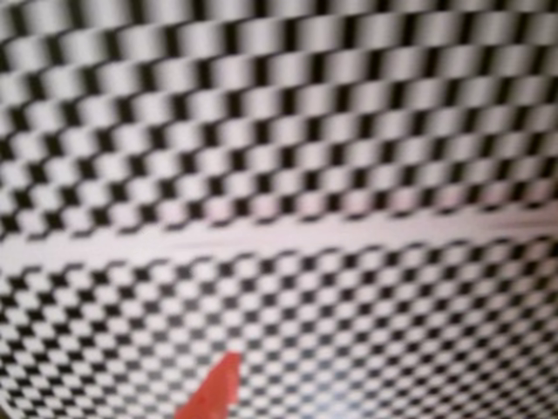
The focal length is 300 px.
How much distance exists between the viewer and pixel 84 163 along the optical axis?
0.08 m

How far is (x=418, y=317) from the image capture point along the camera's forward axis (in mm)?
126

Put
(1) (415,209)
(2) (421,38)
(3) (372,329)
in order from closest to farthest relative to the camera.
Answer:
1. (2) (421,38)
2. (1) (415,209)
3. (3) (372,329)

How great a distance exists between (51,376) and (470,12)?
19.2 cm

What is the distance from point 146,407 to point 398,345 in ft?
0.39

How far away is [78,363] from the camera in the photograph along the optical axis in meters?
0.12

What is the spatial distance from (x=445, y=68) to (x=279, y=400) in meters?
0.15

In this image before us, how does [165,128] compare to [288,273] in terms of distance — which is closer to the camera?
[165,128]

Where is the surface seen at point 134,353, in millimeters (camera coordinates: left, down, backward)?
(57, 56, -123)

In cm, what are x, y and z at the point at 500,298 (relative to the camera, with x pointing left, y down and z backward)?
(-9.2, 3.5, -12.5)

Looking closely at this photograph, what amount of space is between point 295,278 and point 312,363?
49mm

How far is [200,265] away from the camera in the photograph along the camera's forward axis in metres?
0.10

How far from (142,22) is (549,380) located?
24.0cm

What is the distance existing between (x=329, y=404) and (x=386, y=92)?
0.476 ft

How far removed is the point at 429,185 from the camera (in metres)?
0.10

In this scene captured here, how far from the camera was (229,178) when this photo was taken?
0.09 m

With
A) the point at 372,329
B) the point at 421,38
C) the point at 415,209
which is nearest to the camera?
the point at 421,38

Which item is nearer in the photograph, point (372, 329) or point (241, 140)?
point (241, 140)

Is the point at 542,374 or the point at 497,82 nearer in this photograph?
the point at 497,82

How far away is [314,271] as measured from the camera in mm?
111

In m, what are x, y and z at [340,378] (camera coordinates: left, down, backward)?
(-0.029, 0.076, -0.141)

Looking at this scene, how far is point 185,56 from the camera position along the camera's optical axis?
0.07 m

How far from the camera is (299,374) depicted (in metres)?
0.14
